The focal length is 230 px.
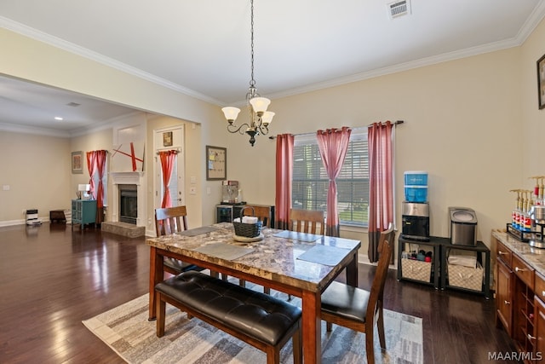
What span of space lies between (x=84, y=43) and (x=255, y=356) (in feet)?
12.0

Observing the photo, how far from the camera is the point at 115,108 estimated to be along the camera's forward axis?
5.29 metres

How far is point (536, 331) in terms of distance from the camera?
141 centimetres

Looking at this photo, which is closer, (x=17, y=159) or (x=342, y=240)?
(x=342, y=240)

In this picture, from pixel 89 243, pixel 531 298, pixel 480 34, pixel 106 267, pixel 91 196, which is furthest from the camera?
pixel 91 196

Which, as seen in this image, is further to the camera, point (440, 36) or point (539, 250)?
point (440, 36)

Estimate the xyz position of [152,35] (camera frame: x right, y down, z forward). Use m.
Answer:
(-1.31, -1.60, 2.56)

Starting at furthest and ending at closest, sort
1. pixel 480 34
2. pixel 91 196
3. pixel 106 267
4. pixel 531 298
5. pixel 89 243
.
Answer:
1. pixel 91 196
2. pixel 89 243
3. pixel 106 267
4. pixel 480 34
5. pixel 531 298

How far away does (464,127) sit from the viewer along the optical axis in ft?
9.62

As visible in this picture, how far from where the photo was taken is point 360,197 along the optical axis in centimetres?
369

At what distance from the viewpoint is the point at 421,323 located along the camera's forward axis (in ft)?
7.06

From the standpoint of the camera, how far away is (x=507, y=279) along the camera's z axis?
1887 mm

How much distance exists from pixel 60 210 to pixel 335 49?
9144 mm

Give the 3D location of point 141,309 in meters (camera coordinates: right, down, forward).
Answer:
(-1.34, 1.31, 2.39)

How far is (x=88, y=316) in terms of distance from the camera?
2279mm

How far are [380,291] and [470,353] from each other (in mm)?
993

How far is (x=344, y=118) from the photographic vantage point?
3725 millimetres

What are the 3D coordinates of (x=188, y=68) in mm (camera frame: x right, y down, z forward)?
(-1195, -1613, 3332)

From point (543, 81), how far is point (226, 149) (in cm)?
448

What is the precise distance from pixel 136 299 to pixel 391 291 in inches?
116

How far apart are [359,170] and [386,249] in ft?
7.87

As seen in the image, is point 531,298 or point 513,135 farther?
point 513,135

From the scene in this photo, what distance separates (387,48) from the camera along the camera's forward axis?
9.29 feet
